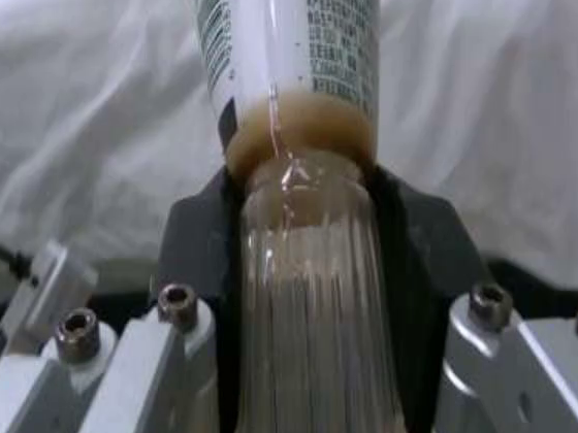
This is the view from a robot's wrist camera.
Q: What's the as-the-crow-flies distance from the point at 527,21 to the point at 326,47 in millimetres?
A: roughly 275 mm
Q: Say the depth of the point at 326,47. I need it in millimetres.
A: roughly 117 mm
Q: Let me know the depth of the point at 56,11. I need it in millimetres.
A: roughly 348 mm
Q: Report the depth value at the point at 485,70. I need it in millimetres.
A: roughly 344 mm
